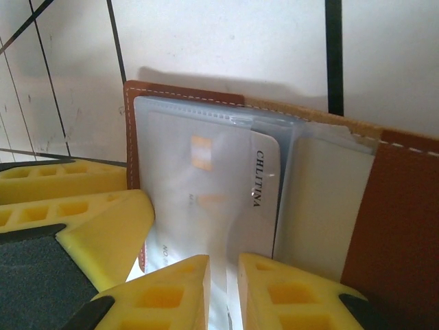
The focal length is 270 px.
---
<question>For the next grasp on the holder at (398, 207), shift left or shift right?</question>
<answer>right</answer>
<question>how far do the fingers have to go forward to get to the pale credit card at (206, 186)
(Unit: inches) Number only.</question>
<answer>0.5</answer>
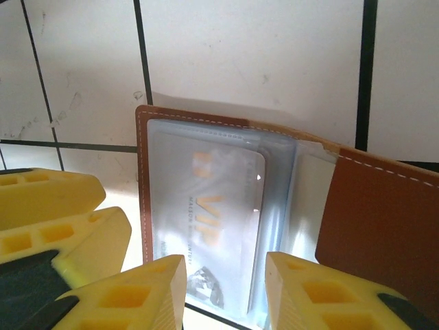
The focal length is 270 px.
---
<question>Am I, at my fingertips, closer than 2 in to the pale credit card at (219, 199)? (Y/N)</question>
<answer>Y.</answer>
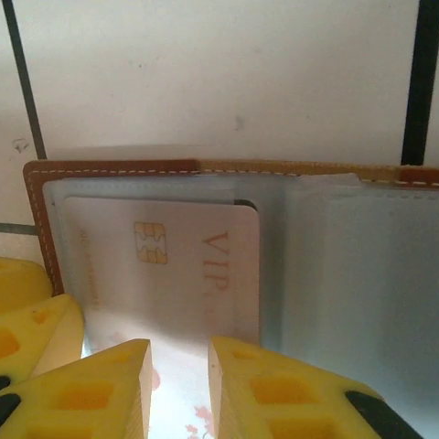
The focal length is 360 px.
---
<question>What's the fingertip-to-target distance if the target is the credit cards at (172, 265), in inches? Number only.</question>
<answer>0.9</answer>
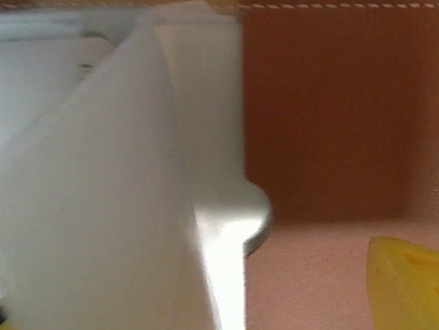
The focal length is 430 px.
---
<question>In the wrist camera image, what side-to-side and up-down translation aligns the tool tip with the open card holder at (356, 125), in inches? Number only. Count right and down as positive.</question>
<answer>+0.7, -1.0</answer>
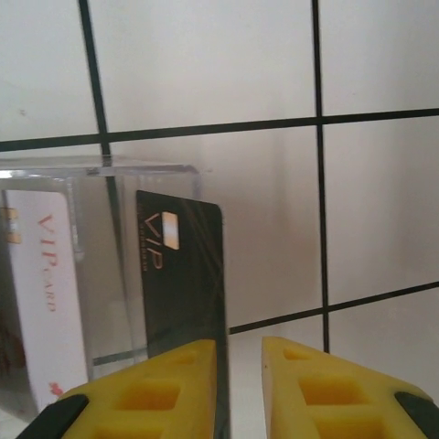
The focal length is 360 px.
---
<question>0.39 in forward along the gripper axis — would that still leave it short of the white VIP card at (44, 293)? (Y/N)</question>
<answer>Y.</answer>
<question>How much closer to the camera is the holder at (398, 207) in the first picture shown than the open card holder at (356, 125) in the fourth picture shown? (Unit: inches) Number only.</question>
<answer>1.7</answer>
